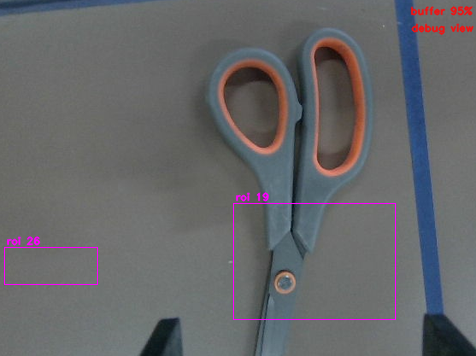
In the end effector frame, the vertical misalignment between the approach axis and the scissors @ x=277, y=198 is 4.7 cm up.
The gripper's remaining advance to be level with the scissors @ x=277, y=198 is 2.8 cm.
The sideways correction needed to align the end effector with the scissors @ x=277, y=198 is 0.9 cm left.
